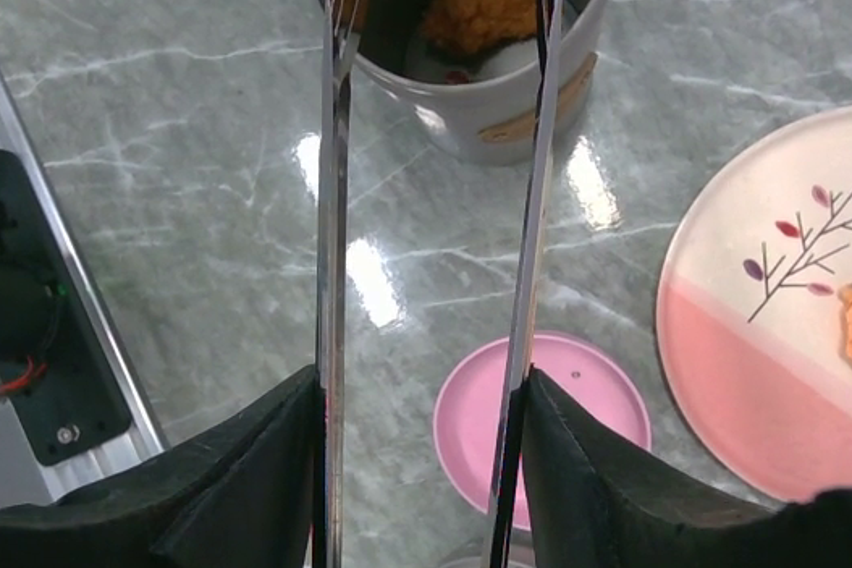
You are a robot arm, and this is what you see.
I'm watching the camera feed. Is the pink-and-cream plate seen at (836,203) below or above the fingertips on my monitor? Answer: above
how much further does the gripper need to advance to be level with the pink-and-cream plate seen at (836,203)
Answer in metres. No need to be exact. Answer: 0.16
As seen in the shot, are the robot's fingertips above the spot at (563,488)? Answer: yes
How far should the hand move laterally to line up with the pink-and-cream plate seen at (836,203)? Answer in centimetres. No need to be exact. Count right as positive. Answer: 20
